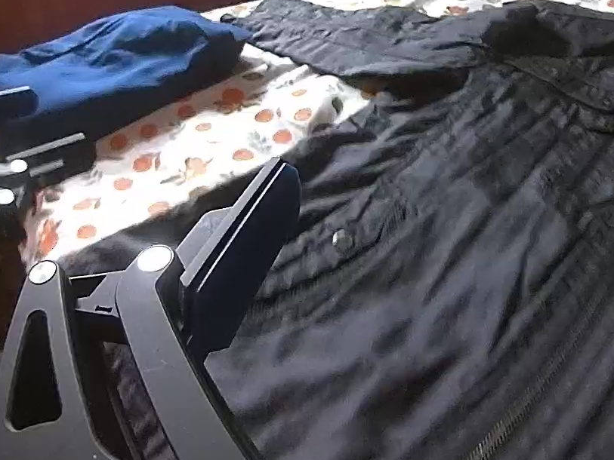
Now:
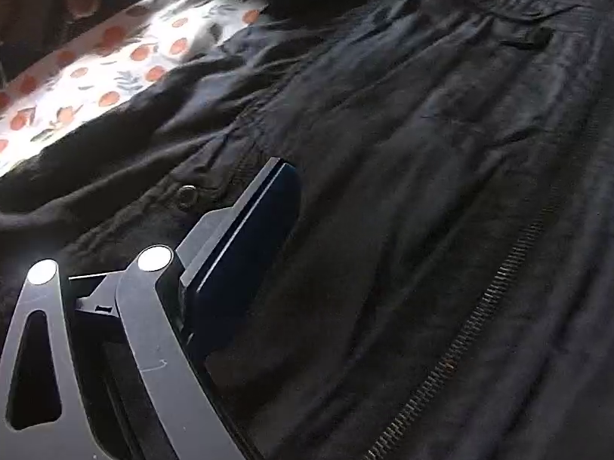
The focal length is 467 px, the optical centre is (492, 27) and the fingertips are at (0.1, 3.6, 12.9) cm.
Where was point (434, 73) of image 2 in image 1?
[536, 152]
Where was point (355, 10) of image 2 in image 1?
[462, 92]
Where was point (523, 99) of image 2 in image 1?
[606, 175]
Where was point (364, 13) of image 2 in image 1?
[472, 97]
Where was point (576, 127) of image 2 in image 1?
out of view
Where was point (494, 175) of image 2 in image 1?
[588, 230]
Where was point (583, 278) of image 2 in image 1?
out of view
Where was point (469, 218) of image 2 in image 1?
[573, 260]
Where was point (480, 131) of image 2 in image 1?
[576, 198]
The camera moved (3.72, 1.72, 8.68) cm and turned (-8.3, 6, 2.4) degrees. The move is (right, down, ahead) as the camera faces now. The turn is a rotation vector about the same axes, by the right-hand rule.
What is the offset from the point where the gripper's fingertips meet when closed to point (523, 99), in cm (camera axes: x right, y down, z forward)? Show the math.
Match in image 1: (606, 175)
Lens distortion: too large to triangulate
Depth by eye ≈ 27.7 cm
Right of the camera = (x - centre x) · depth / focal length = (523 - 492) · 27.7 / 467 = 1.8 cm
Down from the camera = (y - centre y) · depth / focal length = (99 - 27) · 27.7 / 467 = 4.3 cm
From the fingertips = (right, down, depth) - fingertips = (1.8, 4.3, 27.7) - (0.1, 3.6, 12.9) = (1.7, 0.7, 14.8) cm
Between the fingers? no
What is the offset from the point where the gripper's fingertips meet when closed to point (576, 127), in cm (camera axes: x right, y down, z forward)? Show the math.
Match in image 1: out of view, so can't triangulate
Depth by eye ≈ 25.5 cm
Right of the camera ≈ 4.7 cm
Down from the camera ≈ 5.6 cm
From the fingertips = (right, down, depth) - fingertips = (4.7, 5.6, 25.5) - (0.1, 3.6, 12.9) = (4.6, 2.0, 12.6) cm
Between the fingers? no
